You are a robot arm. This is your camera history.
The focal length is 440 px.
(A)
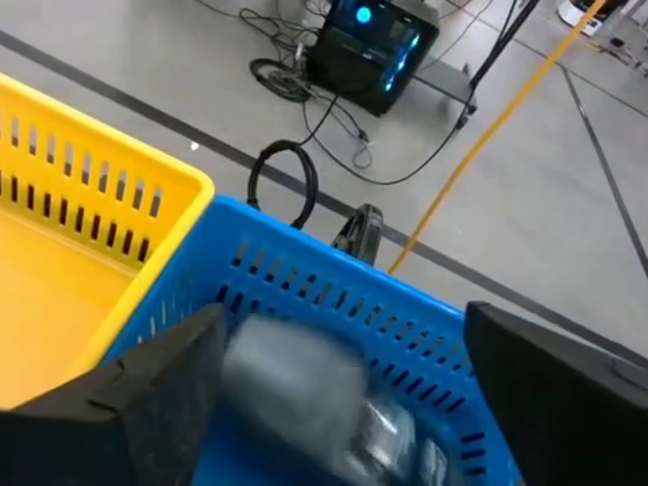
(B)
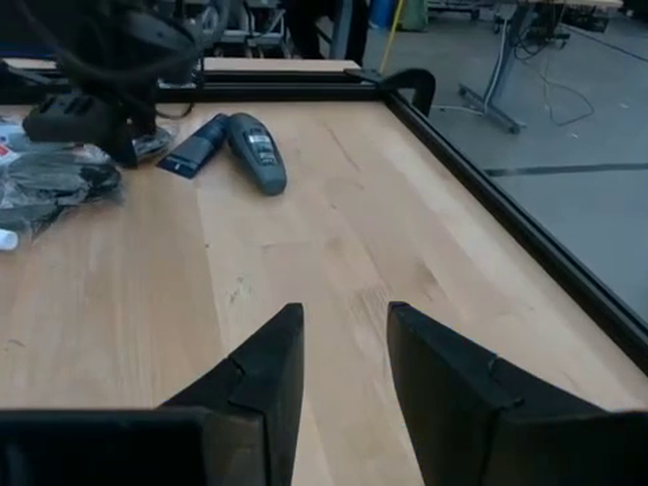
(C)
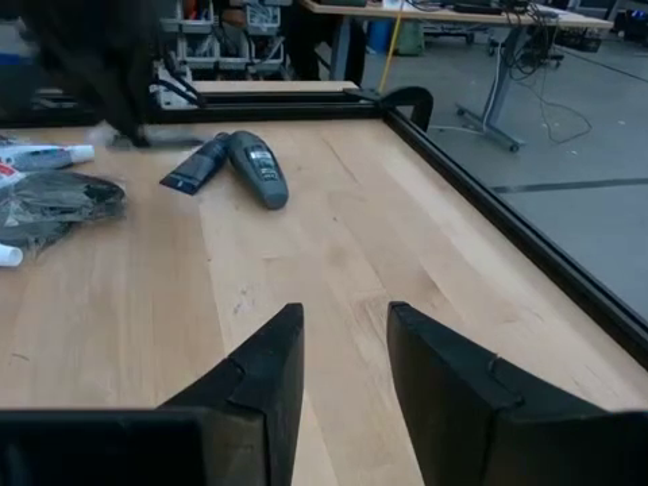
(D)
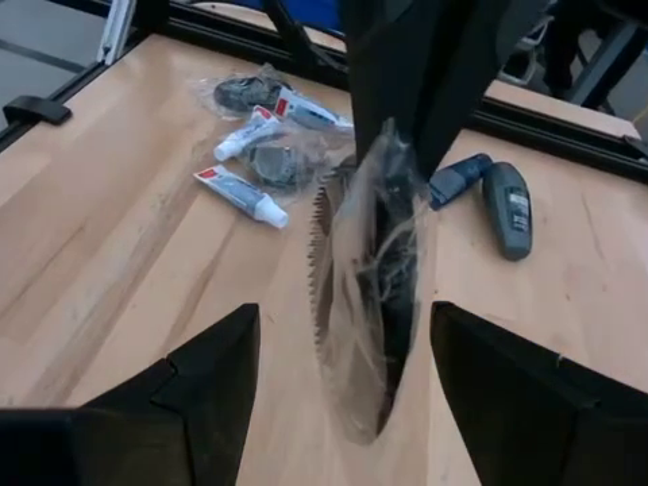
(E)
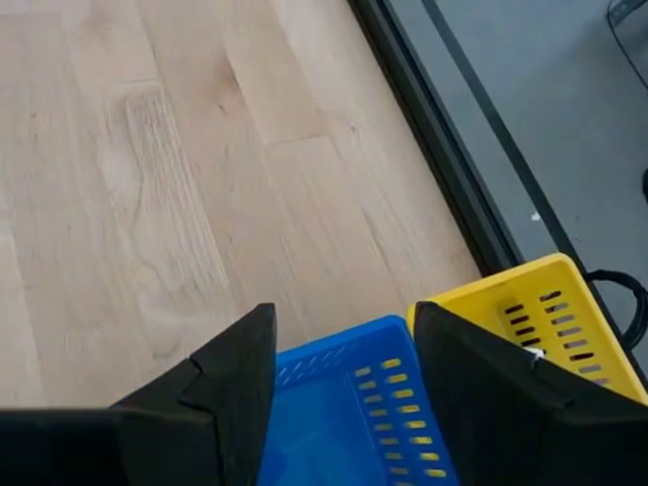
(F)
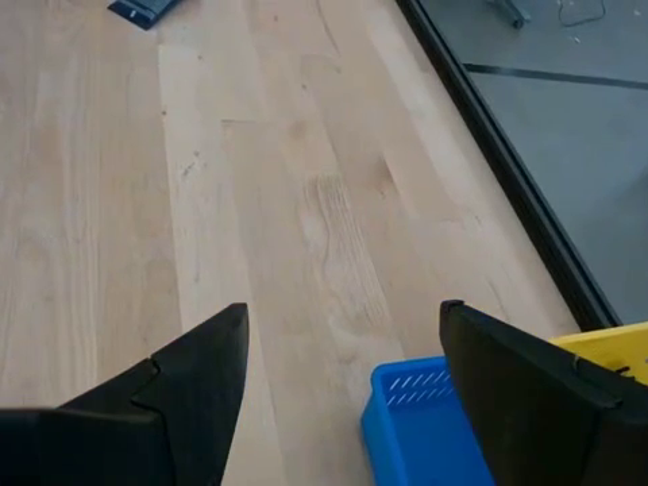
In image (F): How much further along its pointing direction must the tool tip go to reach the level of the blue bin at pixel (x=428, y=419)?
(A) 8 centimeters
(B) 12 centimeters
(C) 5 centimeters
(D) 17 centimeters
B

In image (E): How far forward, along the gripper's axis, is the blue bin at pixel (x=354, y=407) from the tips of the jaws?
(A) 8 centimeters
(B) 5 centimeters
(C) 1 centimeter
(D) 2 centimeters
A

